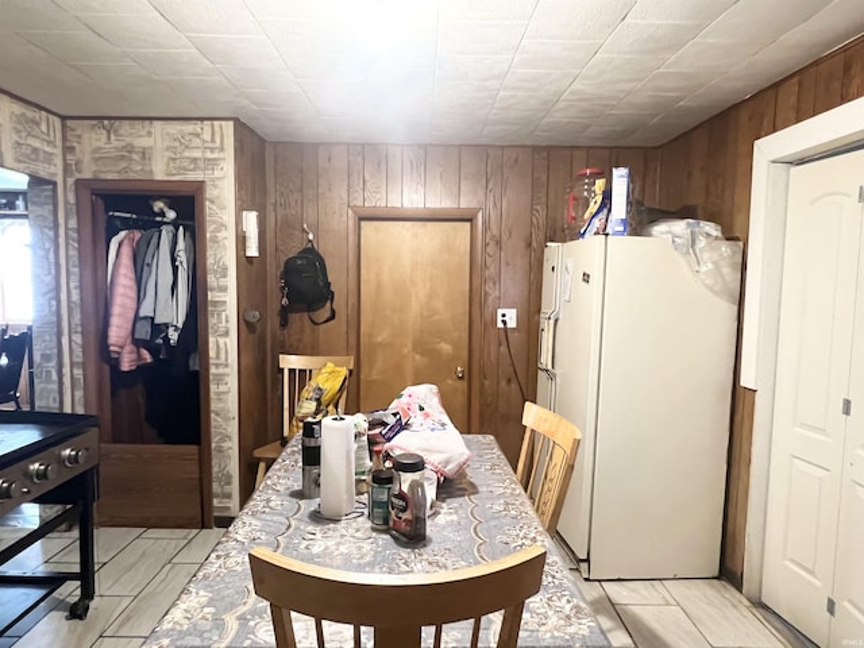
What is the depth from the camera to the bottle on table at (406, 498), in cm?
132.7
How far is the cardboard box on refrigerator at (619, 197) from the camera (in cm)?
251.2
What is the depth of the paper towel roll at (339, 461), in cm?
144.0
